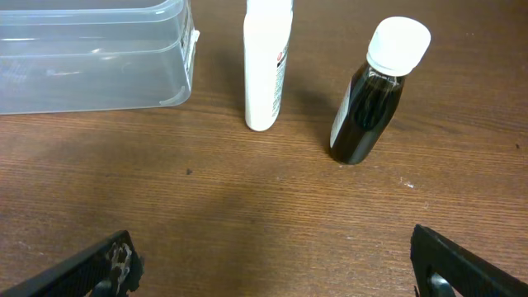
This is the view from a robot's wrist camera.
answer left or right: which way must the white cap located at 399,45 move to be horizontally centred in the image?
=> left
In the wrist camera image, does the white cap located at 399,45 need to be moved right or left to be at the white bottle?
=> left
